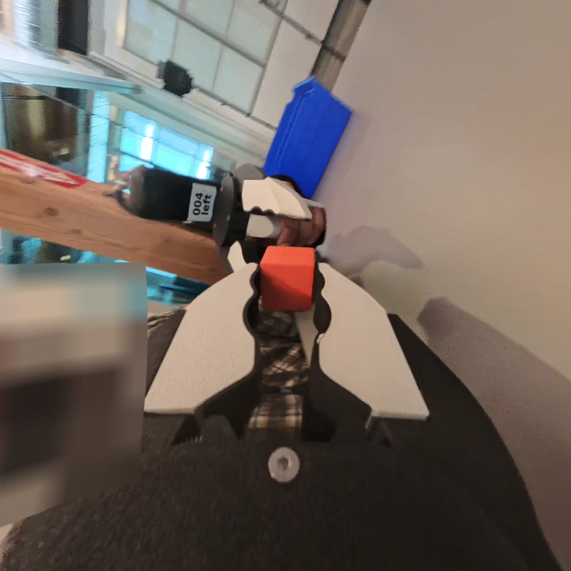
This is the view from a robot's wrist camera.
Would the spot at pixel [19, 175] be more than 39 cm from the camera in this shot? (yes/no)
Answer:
yes
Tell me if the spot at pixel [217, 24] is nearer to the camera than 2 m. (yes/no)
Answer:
no
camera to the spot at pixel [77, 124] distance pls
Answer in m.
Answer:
3.522
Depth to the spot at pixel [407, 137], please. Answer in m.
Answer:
0.339
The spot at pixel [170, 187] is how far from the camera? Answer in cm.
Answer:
24.3
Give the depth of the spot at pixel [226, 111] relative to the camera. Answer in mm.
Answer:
4355
